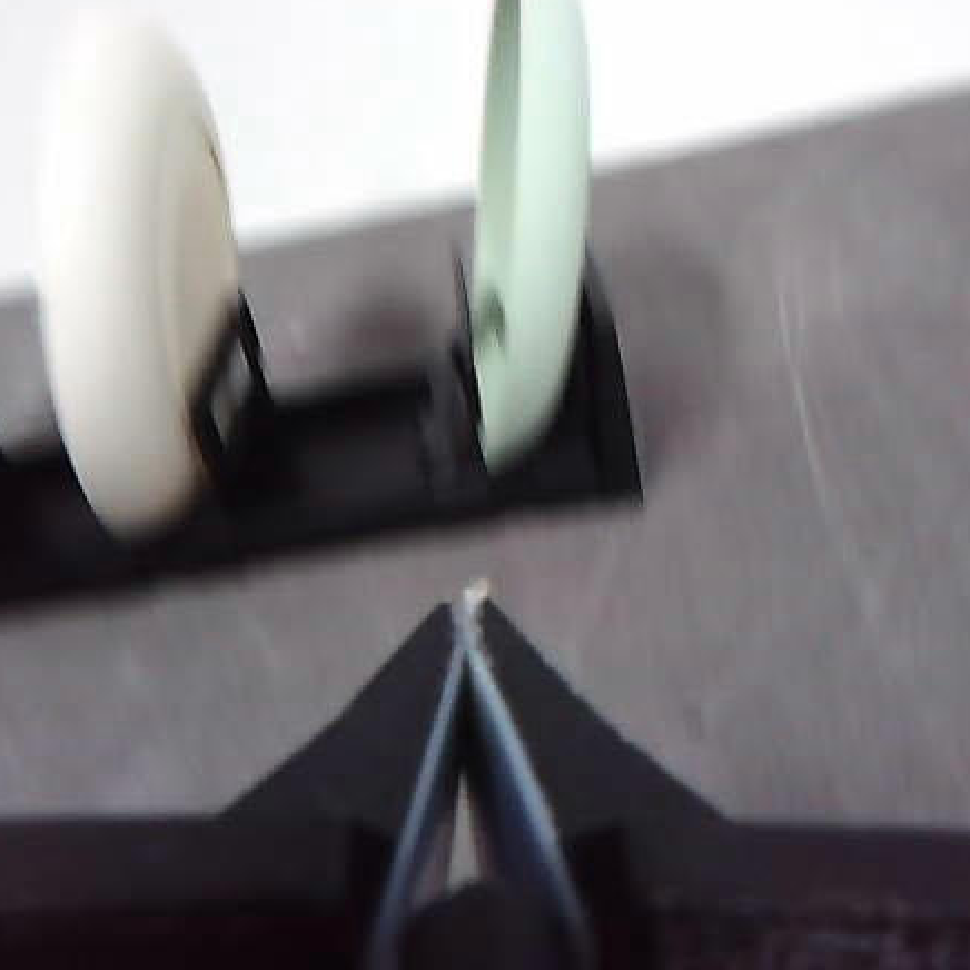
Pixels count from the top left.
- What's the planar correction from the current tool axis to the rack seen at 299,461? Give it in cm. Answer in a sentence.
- In the end effector's frame, pointing the fingers straight at the rack seen at 299,461 calls for a shift of 8.0 cm to the left and 11.2 cm down.
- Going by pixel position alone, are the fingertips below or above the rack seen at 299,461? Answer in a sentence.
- The fingertips appear below the rack seen at 299,461 in the picture.
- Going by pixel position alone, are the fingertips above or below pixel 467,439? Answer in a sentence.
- In the photo, the fingertips are below pixel 467,439.
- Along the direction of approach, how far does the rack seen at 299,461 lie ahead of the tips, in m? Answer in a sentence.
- Depth-wise, along the approach, the rack seen at 299,461 lies in front of the fingers by 0.323 m.
